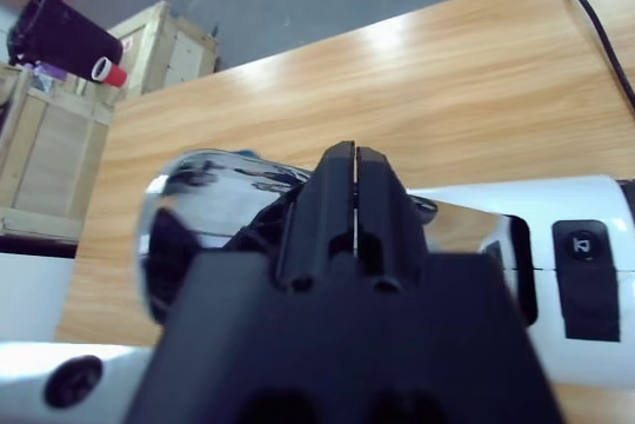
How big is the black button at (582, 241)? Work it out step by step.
Physical size ~ 1.3 cm
Opposite edges: (582, 230), (582, 260)
Apparent size = 260 - 230 = 30 px
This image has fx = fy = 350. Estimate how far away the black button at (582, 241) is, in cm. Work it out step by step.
Depth = focal length * physical size / apparent size = 350 * 1.3 / 30 = 15.2 cm
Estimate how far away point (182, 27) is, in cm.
138.7
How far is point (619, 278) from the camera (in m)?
0.14
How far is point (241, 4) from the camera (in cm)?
210.3
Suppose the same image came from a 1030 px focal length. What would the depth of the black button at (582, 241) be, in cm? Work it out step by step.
Depth = focal length * physical size / apparent size = 1030 * 1.3 / 30 = 44.6 cm
